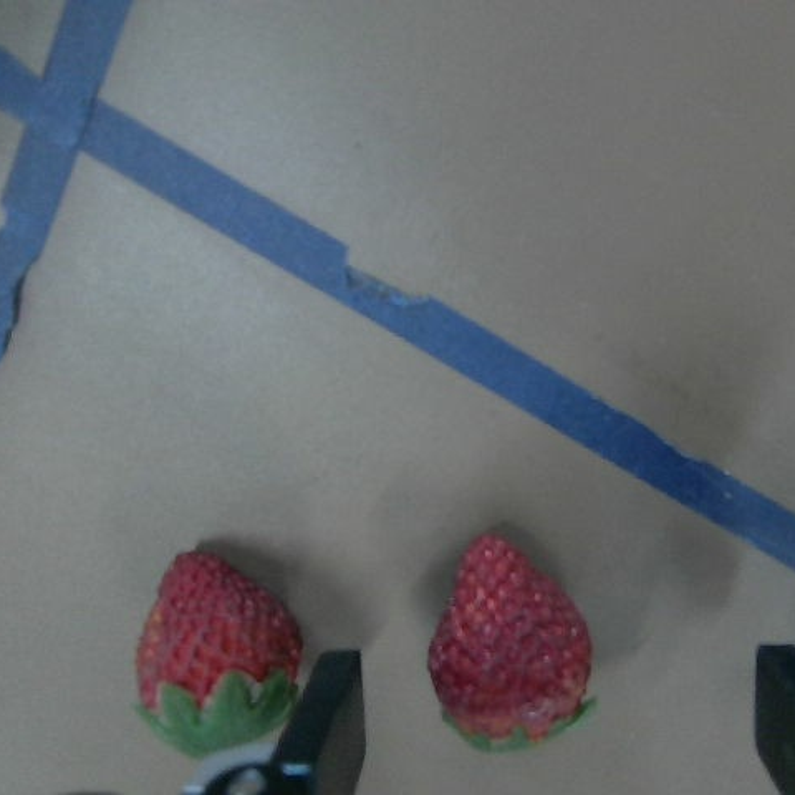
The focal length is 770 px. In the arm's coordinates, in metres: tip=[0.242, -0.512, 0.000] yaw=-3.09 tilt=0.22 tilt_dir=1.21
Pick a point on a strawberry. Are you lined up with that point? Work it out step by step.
Strawberry: pixel (217, 661)
Spot straight below the gripper: (556, 677)
Error right in the image ≈ -0.060 m
Error up in the image ≈ 0.018 m
Image right, in the arm's axes = (cos(yaw), sin(yaw)) = (cos(-3.09), sin(-3.09)) = (-0.999, -0.052)
Image up, in the arm's axes = (-sin(yaw), cos(yaw)) = (0.052, -0.999)
Move = error right · image right + error up · image up = -0.060 · (-0.999, -0.052) + 0.018 · (0.052, -0.999) = (0.061, -0.015) m
Goal = tip + move = (0.242, -0.512) + (0.061, -0.015) = (0.303, -0.527) m
Length of the move = √(0.061² + (-0.015)²) = 0.063 m
Lined up (within 0.02 m)? 0.063 ≥ 0.02, so no
